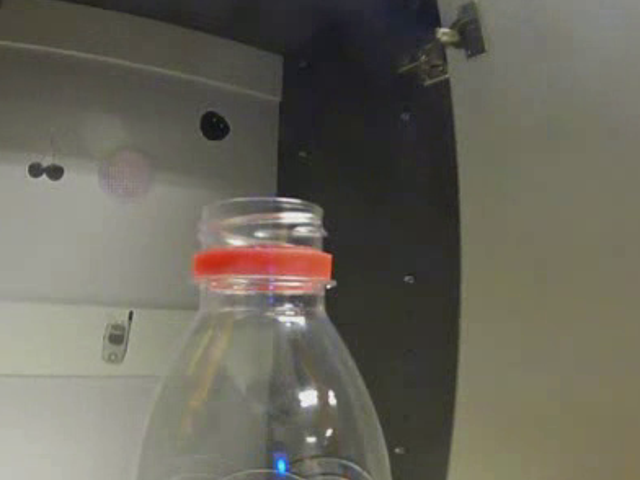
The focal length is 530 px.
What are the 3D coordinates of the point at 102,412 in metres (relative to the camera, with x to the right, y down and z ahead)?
(-0.208, 0.187, 0.444)

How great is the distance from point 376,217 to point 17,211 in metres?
0.33

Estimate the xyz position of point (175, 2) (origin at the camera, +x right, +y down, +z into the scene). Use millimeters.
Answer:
(-146, -297, 498)

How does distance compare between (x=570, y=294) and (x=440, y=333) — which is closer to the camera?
(x=570, y=294)

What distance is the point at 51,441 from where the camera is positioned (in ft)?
1.34

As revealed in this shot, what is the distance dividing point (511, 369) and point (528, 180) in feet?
0.49

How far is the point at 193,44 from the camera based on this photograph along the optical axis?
57.7 centimetres

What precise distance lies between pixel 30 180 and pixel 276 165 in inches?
11.34

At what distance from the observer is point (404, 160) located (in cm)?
45.1

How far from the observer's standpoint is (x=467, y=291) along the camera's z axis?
37.4 cm

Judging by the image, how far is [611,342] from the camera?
0.28 meters

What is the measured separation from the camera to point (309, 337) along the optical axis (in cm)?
10.7

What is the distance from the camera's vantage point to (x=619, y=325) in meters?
0.28

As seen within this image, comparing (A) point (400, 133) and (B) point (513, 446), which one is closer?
(B) point (513, 446)

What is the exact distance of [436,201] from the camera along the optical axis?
1.357 feet

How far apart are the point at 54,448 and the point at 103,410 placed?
0.216ft

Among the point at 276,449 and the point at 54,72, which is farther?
the point at 54,72
